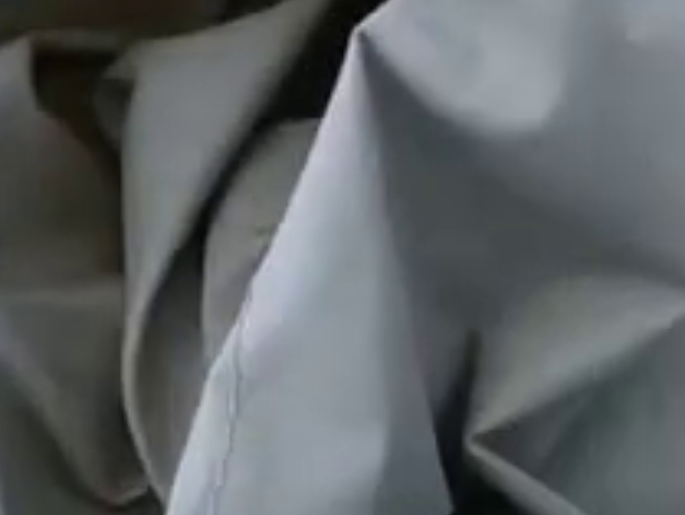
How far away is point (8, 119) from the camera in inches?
5.16

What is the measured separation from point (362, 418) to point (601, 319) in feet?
0.08

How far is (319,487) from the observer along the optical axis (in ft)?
0.29

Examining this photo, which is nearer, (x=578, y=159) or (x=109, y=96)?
(x=578, y=159)

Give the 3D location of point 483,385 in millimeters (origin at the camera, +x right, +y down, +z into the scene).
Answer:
(14, 12, 102)

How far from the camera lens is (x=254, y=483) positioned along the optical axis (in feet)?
0.29

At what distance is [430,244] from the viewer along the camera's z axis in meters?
0.10

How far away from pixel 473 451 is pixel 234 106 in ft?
0.16

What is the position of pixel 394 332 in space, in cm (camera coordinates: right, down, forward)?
(0.5, 0.7, 9.4)

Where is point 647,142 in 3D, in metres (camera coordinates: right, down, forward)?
(0.028, -0.011, 0.095)

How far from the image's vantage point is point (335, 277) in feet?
0.30

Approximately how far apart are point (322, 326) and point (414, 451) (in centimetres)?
1.4

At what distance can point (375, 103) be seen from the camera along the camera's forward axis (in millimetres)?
96

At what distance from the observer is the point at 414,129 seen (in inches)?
3.76

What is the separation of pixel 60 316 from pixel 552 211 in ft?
0.20

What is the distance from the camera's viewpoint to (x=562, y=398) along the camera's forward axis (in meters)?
0.10

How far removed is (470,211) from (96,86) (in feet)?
0.19

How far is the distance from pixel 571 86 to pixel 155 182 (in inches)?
2.06

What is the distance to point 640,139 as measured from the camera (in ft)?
0.31
